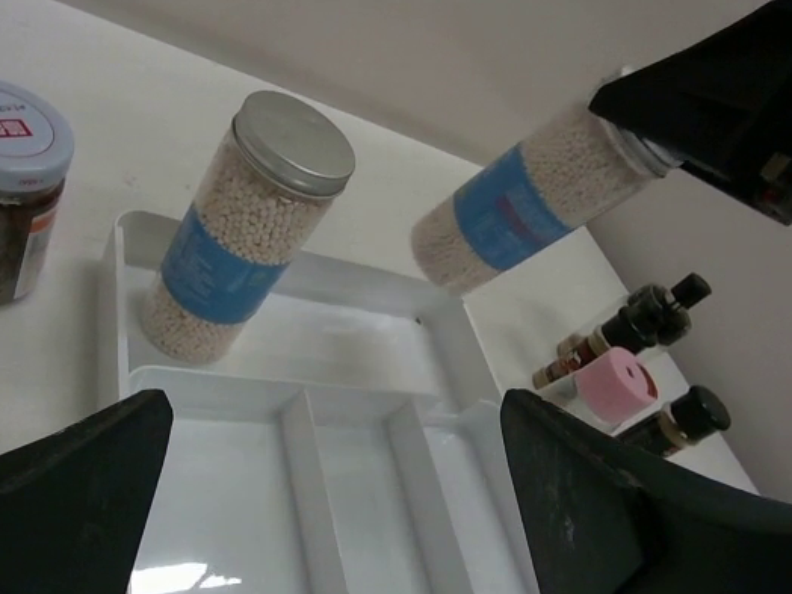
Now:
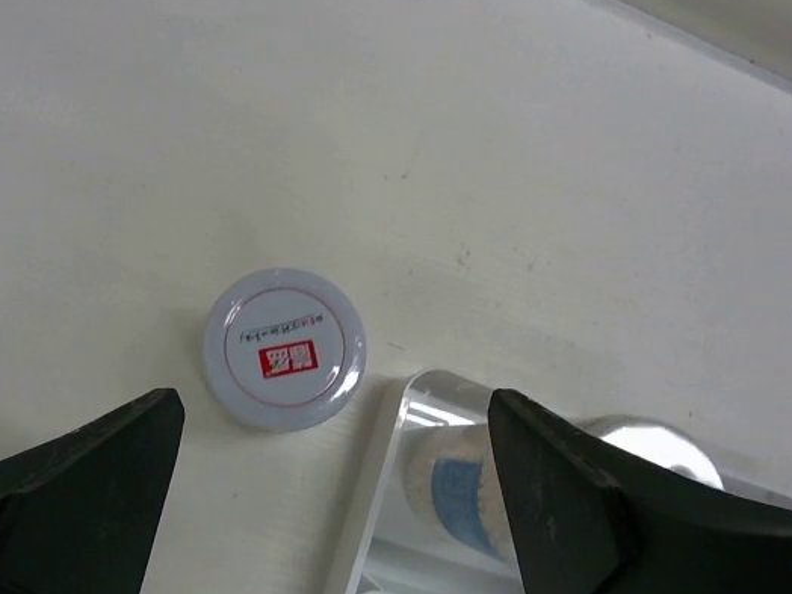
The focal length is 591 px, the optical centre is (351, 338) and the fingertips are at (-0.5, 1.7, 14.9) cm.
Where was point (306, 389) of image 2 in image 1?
[25, 148]
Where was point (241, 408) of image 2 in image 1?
out of view
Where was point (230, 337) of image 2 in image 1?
out of view
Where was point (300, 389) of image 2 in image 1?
[19, 147]
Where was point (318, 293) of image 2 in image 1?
[16, 94]
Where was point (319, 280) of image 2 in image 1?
[16, 88]
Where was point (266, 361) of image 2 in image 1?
out of view
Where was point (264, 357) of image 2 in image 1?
out of view
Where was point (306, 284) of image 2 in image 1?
[3, 87]
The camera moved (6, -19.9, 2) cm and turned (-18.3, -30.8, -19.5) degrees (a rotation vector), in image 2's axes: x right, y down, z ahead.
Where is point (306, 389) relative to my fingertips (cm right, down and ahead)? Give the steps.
In image 1: (25, 148)
Lens distortion: small
With the camera's turn undone = (25, 148) rotated by (18.3, 30.8, 19.5) degrees = (462, -112)
Disparity in y = -112 - 389 = -501 px
Pixels from centre = -112 - 338 = -450 px
Depth = (focal length * move down - pixels from centre * move ahead) / disparity = (591 * (-19.9) - (-450) * 2) / (-501) = (-11760.9 - (-900)) / (-501) = -10860.9 / (-501) = 21.7 cm
Right of the camera = (x - centre x) * depth / focal length = (306 - 351) * 21.7 / 591 = -1.7 cm
Down from the camera = (y - centre y) * depth / focal length = (389 - 338) * 21.7 / 591 = 1.9 cm
From the fingertips = (right, down, depth) - fingertips = (-1.7, 1.9, 21.7) - (-0.5, 1.7, 14.9) = (-1.2, 0.2, 6.8) cm
Between the fingers? no
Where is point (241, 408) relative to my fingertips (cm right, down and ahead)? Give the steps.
In image 1: out of view, so can't triangulate
Depth ~ 21.0 cm
Right of the camera = (x - centre x) * depth / focal length = (241 - 351) * 21.0 / 591 = -3.9 cm
Down from the camera = (y - centre y) * depth / focal length = (408 - 338) * 21.0 / 591 = 2.5 cm
From the fingertips = (right, down, depth) - fingertips = (-3.9, 2.5, 21.0) - (-0.5, 1.7, 14.9) = (-3.4, 0.8, 6.1) cm
Between the fingers? no
